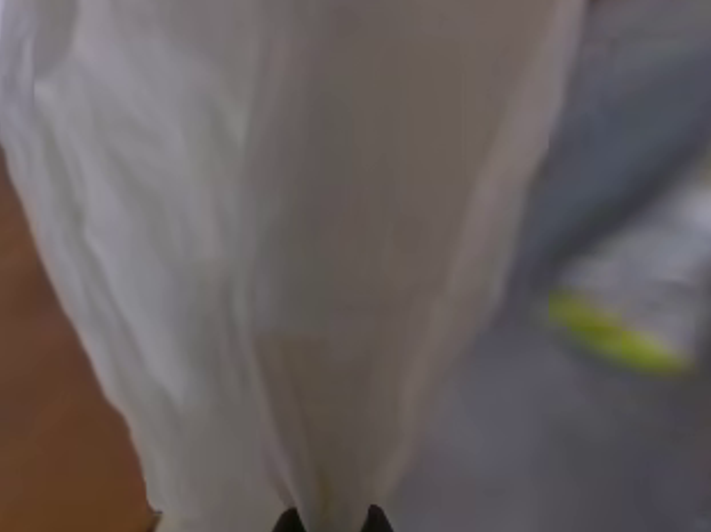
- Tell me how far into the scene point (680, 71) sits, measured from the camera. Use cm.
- ~28.3 cm
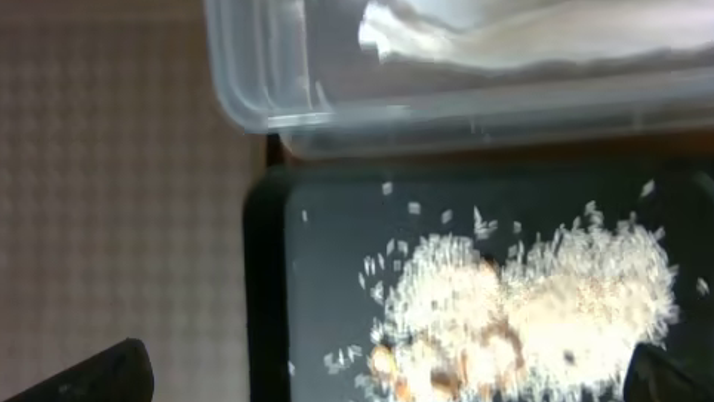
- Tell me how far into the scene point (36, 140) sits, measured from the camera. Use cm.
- ~32.2 cm
